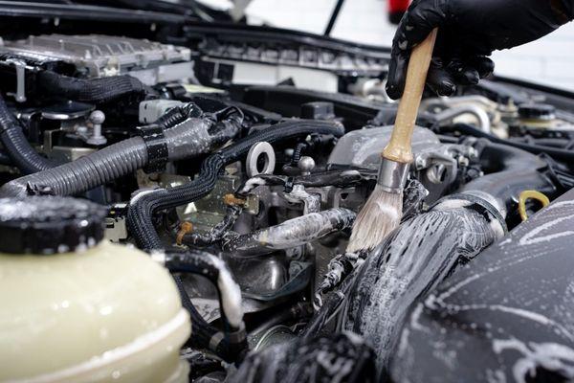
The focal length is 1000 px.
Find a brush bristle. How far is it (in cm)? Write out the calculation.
Location: (376, 219)
Opposite edges: (353, 252), (396, 192)
Span in pixels = sqrt((396 - 353)^2 + (252 - 192)^2) = 74 px
Actual span ≈ 6.6 cm
Distance from the camera = focal length * actual span / span in pixels = 1000 * 6.6 / 74 = 89.2 cm
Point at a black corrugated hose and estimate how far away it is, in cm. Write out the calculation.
Location: (209, 177)
Opposite edges: (127, 225), (336, 123)
Span in pixels = sqrt((336 - 127)^2 + (225 - 123)^2) = 233 px
Actual span ≈ 21.3 cm
Distance from the camera = focal length * actual span / span in pixels = 1000 * 21.3 / 233 = 91.4 cm
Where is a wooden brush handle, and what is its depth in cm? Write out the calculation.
Location: (410, 101)
Opposite edges: (395, 161), (434, 29)
Span in pixels = sqrt((434 - 395)^2 + (161 - 29)^2) = 138 px
Actual span ≈ 12.6 cm
Distance from the camera = focal length * actual span / span in pixels = 1000 * 12.6 / 138 = 91.3 cm
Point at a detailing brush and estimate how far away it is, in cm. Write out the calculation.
Location: (394, 160)
Opposite edges: (367, 248), (434, 30)
Span in pixels = sqrt((434 - 367)^2 + (248 - 30)^2) = 228 px
Actual span ≈ 20.6 cm
Distance from the camera = focal length * actual span / span in pixels = 1000 * 20.6 / 228 = 90.4 cm
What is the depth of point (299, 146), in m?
1.04
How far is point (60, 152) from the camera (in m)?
1.02
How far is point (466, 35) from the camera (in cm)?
98.7
